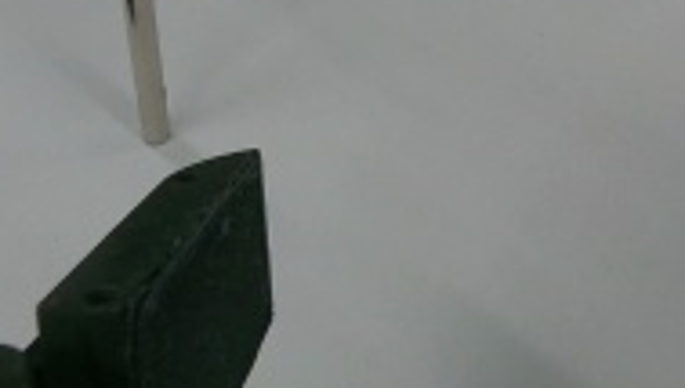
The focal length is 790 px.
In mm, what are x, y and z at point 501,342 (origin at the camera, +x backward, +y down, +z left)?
(-151, 29, -31)

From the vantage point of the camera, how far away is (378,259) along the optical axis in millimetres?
165

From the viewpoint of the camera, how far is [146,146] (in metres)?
0.188

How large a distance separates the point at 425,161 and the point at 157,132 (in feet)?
0.199

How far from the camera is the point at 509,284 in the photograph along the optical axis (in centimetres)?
15.8

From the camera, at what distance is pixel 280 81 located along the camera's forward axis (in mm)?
196

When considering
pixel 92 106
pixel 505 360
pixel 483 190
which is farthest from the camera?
pixel 92 106

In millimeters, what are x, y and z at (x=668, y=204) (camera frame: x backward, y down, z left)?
(-165, 3, -72)

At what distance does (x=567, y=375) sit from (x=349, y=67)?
0.304 feet

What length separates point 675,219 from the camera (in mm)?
163

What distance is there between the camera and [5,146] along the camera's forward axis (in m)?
0.191

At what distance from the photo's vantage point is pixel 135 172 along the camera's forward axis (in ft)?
0.603

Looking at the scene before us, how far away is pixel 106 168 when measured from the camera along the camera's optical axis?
18.5 centimetres

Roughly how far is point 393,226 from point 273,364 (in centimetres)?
3.7

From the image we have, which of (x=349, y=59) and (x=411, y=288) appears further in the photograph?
(x=349, y=59)

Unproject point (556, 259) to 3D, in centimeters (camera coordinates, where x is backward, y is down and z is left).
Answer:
(-16.0, 1.4, -4.5)

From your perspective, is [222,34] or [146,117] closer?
[146,117]

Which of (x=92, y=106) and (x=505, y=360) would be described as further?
(x=92, y=106)

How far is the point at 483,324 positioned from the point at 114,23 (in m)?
0.126

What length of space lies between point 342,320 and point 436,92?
0.063 metres

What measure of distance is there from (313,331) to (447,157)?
50mm

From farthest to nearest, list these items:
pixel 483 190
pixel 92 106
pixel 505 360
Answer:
pixel 92 106 > pixel 483 190 > pixel 505 360

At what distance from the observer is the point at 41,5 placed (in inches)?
8.63
